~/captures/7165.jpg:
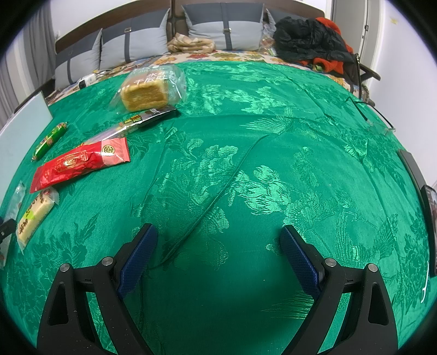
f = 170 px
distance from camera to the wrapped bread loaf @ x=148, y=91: 204 millimeters
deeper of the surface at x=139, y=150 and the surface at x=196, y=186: the surface at x=139, y=150
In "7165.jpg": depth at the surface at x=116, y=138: 161 millimeters
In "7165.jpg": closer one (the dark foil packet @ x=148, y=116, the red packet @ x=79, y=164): the red packet
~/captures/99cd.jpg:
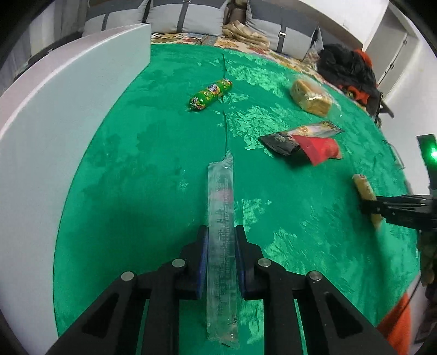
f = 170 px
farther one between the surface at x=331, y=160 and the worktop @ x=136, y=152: the surface at x=331, y=160
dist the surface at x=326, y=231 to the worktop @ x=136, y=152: 216 millimeters
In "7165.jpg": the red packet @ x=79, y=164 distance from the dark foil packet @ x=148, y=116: 99 millimeters
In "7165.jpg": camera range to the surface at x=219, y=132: 181 millimeters
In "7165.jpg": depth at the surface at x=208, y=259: 104 millimeters
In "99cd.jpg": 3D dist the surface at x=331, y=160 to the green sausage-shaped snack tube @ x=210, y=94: 200 millimeters
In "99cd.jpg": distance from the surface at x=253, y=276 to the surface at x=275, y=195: 103 millimeters
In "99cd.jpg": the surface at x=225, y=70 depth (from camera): 289 millimeters
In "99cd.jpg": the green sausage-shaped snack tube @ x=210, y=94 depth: 196 millimeters
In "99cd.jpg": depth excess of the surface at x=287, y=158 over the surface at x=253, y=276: 118 millimeters
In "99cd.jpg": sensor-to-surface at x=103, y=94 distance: 149 millimeters
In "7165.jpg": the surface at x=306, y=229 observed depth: 114 millimeters
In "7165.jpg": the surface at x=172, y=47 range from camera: 836 millimeters
